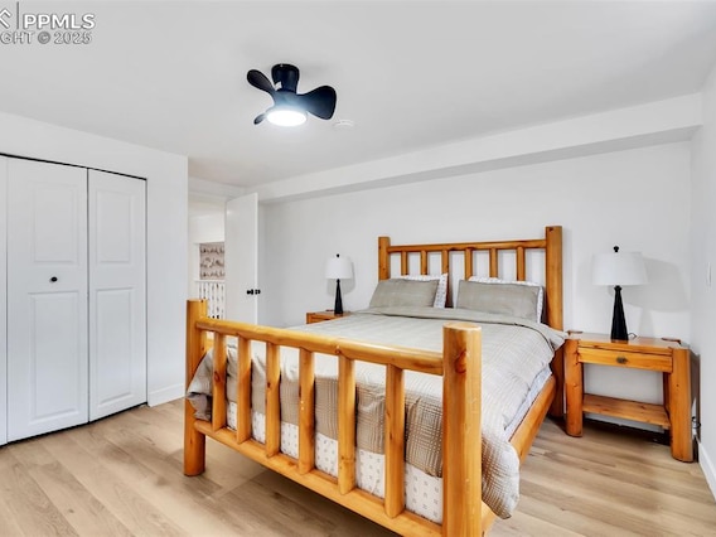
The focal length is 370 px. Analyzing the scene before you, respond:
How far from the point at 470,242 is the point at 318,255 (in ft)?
5.76

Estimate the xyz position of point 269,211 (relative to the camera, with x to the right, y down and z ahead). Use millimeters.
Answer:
(-1157, -742, 4781)

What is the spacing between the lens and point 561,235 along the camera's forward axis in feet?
9.39

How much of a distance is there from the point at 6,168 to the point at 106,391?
5.41 ft

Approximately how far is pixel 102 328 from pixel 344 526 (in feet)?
7.32

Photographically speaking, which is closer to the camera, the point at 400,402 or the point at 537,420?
the point at 400,402

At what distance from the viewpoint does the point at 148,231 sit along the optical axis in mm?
2966

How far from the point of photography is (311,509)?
1.73m

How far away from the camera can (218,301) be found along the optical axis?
6.25 metres

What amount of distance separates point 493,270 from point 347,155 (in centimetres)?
158

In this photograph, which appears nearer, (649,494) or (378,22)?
(378,22)

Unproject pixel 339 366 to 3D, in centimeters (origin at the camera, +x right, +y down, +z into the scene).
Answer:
(-7, 35, 135)

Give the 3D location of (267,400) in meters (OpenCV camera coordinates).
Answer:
(-0.39, 0.57, 1.60)

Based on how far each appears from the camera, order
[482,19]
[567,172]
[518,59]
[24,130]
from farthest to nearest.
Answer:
[567,172], [24,130], [518,59], [482,19]

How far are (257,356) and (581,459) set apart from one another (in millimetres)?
1967

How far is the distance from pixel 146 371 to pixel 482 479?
2770 millimetres

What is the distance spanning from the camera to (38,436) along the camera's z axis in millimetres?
2370

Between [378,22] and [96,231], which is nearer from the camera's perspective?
[378,22]

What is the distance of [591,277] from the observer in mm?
2626

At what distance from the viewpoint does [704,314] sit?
2.12 metres

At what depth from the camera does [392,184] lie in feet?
12.0

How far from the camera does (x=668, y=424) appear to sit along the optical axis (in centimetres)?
232

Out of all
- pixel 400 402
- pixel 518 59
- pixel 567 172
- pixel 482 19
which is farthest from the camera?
pixel 567 172
